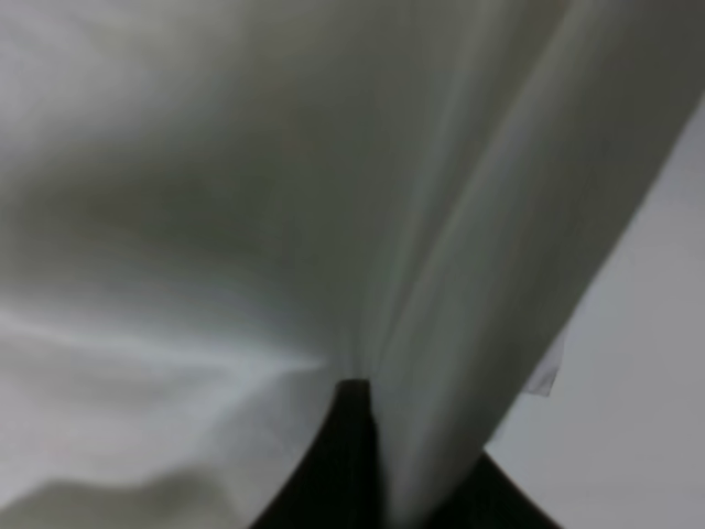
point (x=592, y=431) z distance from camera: 22.3 cm
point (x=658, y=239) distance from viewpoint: 20.0 cm
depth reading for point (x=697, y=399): 22.6 cm
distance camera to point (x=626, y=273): 20.2 cm
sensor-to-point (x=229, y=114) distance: 17.2 cm
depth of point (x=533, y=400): 21.5 cm
